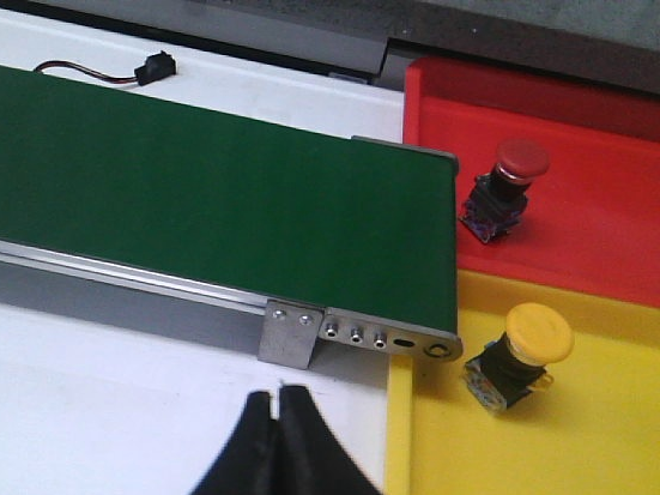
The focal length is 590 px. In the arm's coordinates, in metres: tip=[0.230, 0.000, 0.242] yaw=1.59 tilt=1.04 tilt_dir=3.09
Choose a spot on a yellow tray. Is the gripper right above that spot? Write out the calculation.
Yellow tray: pixel (564, 481)
Where the gripper would land: below the picture
Offset right in the picture: about 0.196 m
Offset up in the picture: about 0.077 m
Picture right, in the arm's axes = (cos(yaw), sin(yaw)) = (cos(1.59), sin(1.59)) = (-0.019, 1.000)
Picture up, in the arm's axes = (-sin(yaw), cos(yaw)) = (-1.000, -0.019)
Move = offset right * picture right + offset up * picture up = 0.196 * (-0.019, 1.000) + 0.077 * (-1.000, -0.019) = (-0.081, 0.195) m
Target = tip + move = (0.230, 0.000) + (-0.081, 0.195) = (0.149, 0.195) m
Distance to move = sqrt((-0.081)^2 + 0.195^2) = 0.211 m
Lined up (within 0.02 m)? 0.211 >= 0.02, so no
